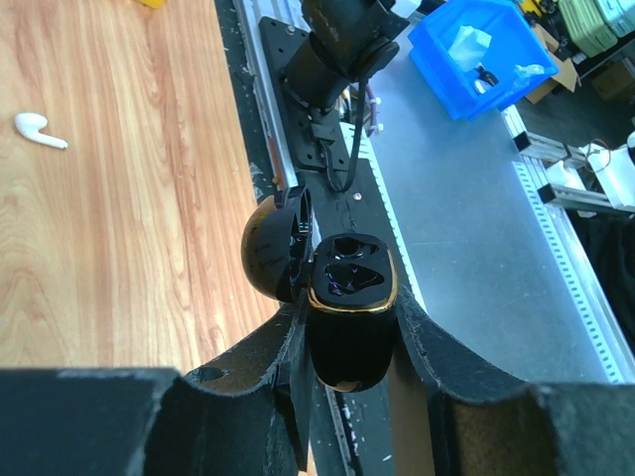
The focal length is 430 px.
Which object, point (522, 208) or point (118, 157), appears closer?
point (118, 157)

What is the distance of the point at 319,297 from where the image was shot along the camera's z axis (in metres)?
0.100

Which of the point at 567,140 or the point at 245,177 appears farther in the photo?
the point at 567,140

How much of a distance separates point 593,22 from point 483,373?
4.193 metres

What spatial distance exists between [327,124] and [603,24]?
12.509ft

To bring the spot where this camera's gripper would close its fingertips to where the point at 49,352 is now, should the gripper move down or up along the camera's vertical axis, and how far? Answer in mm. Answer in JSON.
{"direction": "down", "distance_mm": 47}

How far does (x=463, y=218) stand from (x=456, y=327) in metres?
0.163

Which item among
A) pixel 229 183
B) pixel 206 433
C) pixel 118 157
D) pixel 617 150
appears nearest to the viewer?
pixel 206 433

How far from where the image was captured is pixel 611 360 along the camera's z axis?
60.9 cm

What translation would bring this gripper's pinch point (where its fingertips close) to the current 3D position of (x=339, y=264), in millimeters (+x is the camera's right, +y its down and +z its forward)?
(-7, -12, -37)

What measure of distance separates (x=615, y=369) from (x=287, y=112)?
23.69 inches

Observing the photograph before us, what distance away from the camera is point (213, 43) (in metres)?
0.443

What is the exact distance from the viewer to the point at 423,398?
0.070m

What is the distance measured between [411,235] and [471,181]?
190 millimetres

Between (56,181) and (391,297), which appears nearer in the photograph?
(391,297)

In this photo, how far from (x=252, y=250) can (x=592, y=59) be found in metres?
4.534

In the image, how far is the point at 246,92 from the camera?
46.1cm

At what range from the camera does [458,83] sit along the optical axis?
60.8cm

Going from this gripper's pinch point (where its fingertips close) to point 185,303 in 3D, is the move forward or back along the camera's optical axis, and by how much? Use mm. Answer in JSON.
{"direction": "forward", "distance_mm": 164}

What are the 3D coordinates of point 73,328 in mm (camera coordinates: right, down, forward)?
(-146, 55, 271)

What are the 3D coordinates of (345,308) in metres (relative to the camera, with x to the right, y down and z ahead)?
(0.007, 0.016, 0.097)

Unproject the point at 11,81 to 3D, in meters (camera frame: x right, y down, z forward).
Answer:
(-0.211, -0.108, 0.317)

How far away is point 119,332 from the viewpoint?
282 millimetres

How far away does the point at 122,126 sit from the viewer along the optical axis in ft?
1.142

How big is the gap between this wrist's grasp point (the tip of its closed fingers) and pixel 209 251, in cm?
21.4

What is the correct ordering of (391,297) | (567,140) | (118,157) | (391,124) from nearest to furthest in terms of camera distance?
(391,297), (118,157), (391,124), (567,140)

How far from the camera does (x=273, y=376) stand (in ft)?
0.246
